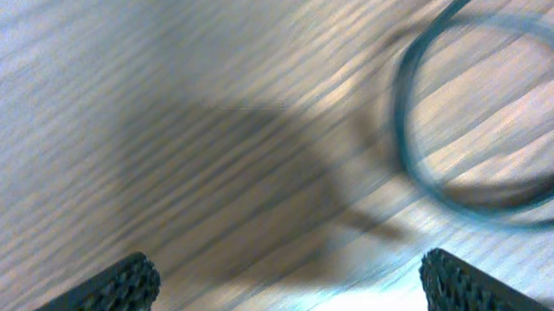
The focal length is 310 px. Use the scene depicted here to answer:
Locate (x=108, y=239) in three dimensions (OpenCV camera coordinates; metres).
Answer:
(-0.077, 0.038, 0.143)

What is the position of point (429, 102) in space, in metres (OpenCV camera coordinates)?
(0.073, -0.026, 0.146)

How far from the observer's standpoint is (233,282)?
137 millimetres

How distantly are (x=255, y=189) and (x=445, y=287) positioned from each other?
8.6cm

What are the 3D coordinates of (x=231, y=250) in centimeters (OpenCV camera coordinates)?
(-2.0, 4.3, 13.9)

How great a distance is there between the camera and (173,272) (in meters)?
0.139

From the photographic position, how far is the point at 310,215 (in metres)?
0.140

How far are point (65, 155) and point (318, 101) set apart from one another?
0.124 meters

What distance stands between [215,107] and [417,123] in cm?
9.7

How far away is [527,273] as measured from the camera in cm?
13.1

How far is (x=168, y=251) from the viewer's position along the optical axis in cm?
14.1

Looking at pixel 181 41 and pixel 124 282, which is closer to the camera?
pixel 124 282

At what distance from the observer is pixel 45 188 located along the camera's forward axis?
0.149 metres

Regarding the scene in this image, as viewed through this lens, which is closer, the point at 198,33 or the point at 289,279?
the point at 289,279

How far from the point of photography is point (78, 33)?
0.161 m

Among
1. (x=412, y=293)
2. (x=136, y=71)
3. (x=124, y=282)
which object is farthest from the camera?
(x=136, y=71)

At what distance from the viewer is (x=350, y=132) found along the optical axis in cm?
14.5

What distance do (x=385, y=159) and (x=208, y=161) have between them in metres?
0.083

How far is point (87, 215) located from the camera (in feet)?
0.477

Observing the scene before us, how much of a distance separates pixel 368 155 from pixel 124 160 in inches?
4.55

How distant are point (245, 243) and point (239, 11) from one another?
0.115 metres

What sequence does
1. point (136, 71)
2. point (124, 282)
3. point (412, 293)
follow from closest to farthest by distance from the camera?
point (124, 282)
point (412, 293)
point (136, 71)
